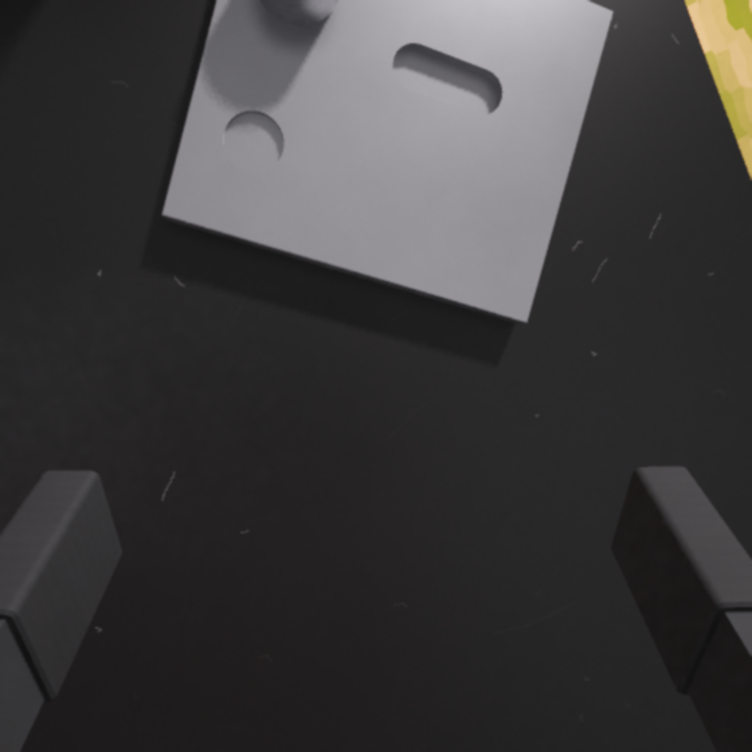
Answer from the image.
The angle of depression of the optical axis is 78 degrees.
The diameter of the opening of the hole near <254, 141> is 27 mm.
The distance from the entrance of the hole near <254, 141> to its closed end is 3 mm.
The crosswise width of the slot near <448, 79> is 22 mm.
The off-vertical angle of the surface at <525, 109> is 90 degrees.
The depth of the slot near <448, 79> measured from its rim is 6 mm.
